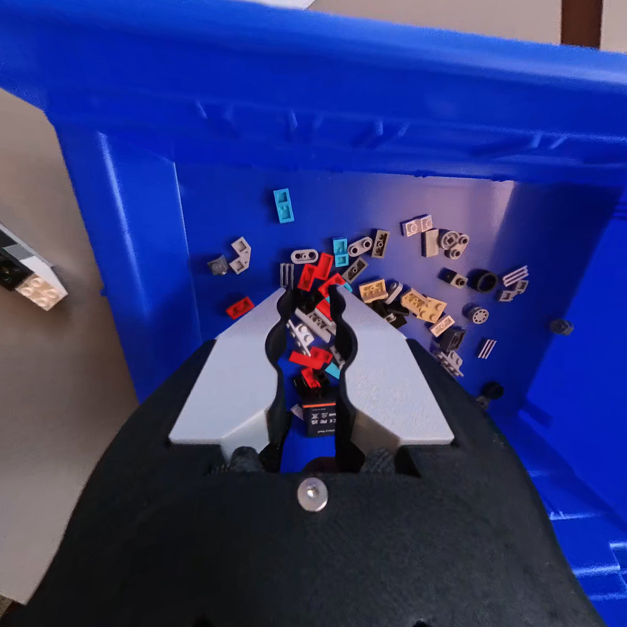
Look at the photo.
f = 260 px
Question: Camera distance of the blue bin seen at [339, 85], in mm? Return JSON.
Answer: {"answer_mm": 54}

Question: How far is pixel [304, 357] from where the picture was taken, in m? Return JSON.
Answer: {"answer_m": 0.183}

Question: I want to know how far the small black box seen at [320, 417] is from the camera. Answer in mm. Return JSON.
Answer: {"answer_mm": 193}

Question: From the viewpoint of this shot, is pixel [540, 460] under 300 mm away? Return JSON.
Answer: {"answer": true}

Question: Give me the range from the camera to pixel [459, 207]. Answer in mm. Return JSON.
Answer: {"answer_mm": 155}

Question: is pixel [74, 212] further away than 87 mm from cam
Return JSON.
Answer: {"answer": true}

